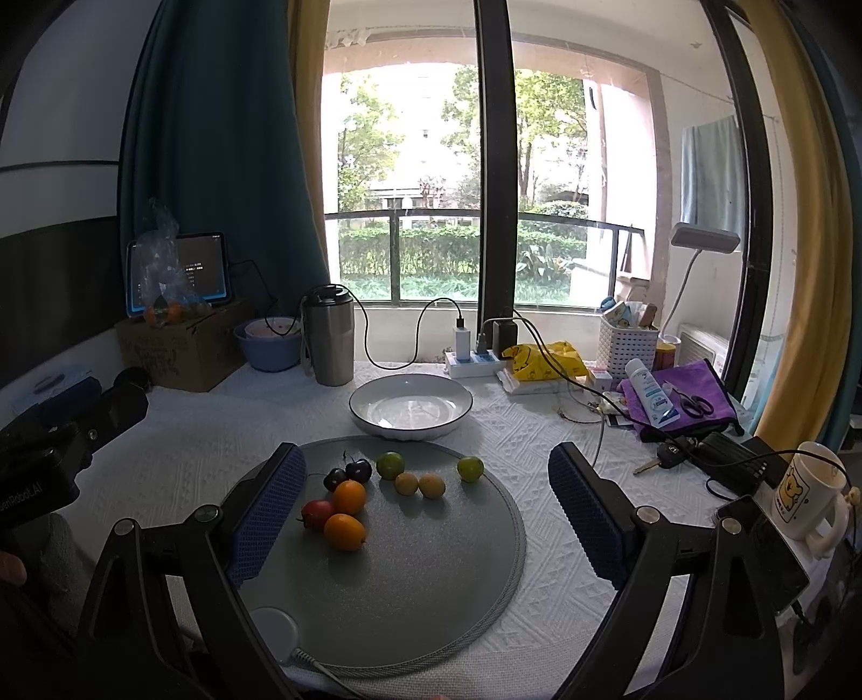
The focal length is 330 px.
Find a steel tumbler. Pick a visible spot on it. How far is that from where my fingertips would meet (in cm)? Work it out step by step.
Where the fingertips would meet: at (428, 443), depth ~ 12.9 cm
Steel tumbler: at (329, 336), depth ~ 54.8 cm
Forward = object depth - fingertip depth = 54.8 - 12.9 = 41.9 cm
Right of the fingertips ~ -16.5 cm
Down from the fingertips ~ -6.3 cm
Straight-line distance = sqrt(forward**2 + right**2 + down**2) = sqrt(41.9**2 + (-16.5)**2 + (-6.3)**2) = 45.5 cm
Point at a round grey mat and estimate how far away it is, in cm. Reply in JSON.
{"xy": [410, 581], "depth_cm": 22.8}
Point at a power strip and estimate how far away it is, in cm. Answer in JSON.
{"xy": [474, 361], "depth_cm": 62.3}
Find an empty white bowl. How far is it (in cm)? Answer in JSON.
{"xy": [410, 406], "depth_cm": 51.0}
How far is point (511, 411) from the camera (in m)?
0.49
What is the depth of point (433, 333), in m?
2.11
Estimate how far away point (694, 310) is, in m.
1.74
